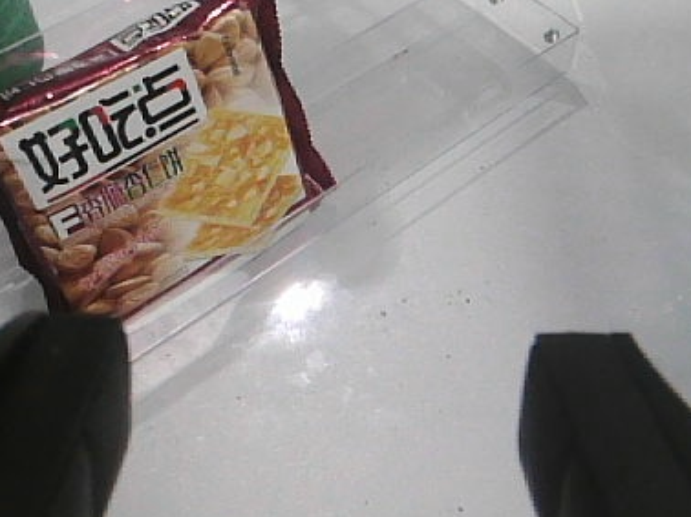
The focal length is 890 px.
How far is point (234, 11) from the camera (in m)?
0.370
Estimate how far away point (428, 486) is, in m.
0.370
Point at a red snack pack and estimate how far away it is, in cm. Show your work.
Position in the image: (156, 154)
Opposite edges: (9, 233), (289, 87)
Span in pixels = sqrt((289 - 9)^2 + (233 - 87)^2) = 316 px
Real span: about 13.4 cm
Depth = focal length * real span / span in pixels = 890 * 13.4 / 316 = 37.7 cm
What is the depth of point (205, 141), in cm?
38.3
